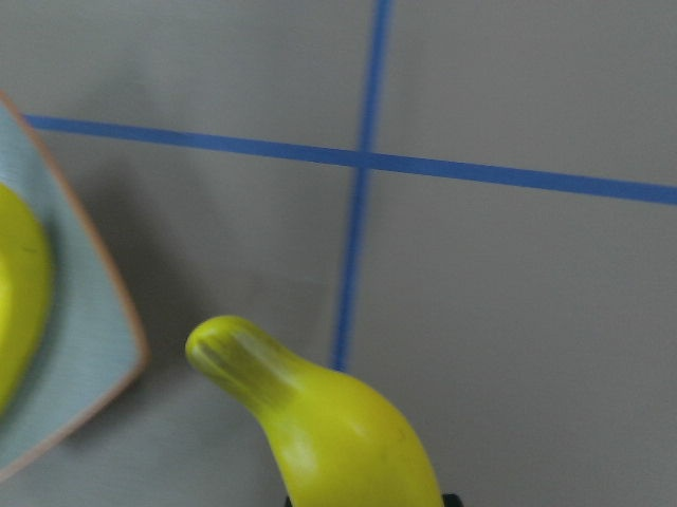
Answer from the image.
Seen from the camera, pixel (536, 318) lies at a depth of 28.1 centimetres.
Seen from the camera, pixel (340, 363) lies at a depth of 31.4 centimetres.
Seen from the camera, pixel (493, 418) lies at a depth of 28.7 centimetres.
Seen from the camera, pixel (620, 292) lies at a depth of 26.9 centimetres.
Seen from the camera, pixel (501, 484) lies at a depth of 28.4 centimetres.
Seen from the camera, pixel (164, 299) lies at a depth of 35.4 centimetres.
